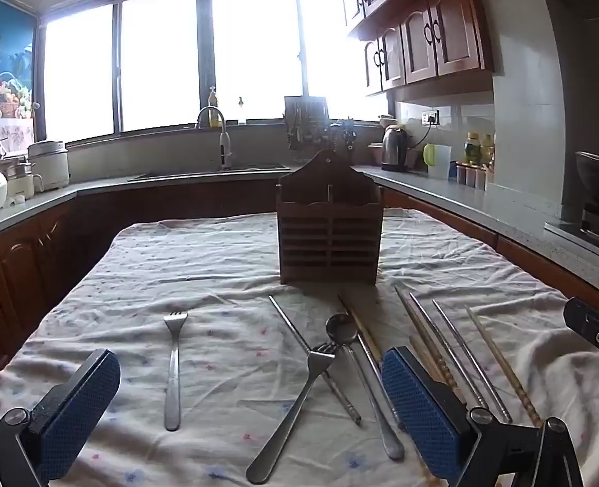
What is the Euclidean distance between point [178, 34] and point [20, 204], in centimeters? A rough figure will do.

157 centimeters.

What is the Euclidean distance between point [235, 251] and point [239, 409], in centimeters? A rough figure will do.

37 centimeters.

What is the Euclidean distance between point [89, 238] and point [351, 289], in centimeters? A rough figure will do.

145 centimeters.

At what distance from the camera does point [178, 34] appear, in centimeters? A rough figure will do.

177 centimeters.

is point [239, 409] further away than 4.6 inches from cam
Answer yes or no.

Yes.

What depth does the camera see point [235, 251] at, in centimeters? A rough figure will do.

57 centimeters.

